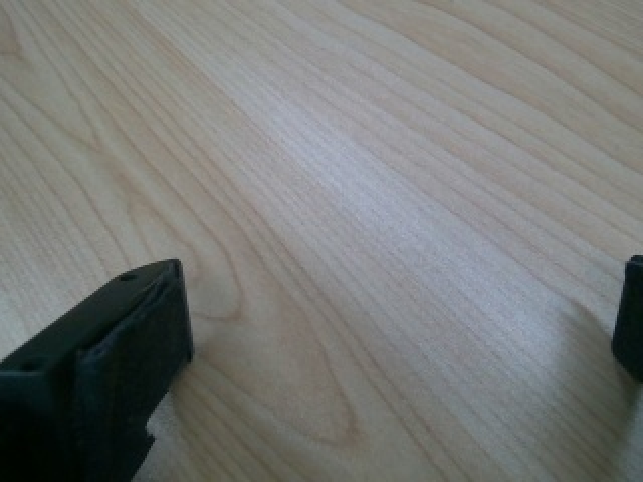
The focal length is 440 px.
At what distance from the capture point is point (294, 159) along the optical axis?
120 mm

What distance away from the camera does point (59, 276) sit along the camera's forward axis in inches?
4.31

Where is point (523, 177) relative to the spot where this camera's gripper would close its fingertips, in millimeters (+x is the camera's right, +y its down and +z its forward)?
(35, -23, 1)

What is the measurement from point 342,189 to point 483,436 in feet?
0.22

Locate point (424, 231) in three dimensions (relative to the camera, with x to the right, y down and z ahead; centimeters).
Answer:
(2.6, -0.2, 10.7)

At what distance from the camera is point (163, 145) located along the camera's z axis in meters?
0.12

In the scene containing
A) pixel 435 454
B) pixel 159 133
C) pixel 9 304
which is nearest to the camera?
pixel 435 454

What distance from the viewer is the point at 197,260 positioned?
10.8 cm

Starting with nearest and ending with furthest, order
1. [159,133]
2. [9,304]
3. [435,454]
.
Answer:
[435,454], [9,304], [159,133]

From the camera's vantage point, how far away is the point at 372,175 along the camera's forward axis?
0.12 m

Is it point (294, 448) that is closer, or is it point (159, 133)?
point (294, 448)

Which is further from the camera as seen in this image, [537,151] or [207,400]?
[537,151]

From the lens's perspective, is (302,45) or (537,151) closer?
(537,151)

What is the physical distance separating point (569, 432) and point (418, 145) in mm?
78

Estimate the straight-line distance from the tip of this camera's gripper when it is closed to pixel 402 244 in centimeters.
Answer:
0.8

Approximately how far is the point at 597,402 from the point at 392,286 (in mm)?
49

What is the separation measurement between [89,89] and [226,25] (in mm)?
47

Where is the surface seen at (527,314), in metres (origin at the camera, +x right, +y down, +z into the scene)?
(0.047, 0.017, 0.095)

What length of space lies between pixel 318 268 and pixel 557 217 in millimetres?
62

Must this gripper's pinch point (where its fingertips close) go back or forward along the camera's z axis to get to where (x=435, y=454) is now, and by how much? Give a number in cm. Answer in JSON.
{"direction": "back", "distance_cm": 2.7}

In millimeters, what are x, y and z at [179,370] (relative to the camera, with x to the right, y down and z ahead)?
(-30, 28, 97)

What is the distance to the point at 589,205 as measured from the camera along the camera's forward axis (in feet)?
0.35

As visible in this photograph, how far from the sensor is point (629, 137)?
4.53 inches

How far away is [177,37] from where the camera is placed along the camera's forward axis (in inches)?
5.75

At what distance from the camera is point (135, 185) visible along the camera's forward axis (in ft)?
0.39

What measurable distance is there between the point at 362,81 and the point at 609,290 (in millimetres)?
89

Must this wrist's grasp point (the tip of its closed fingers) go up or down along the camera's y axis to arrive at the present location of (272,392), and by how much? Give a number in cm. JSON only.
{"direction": "down", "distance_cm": 2.5}
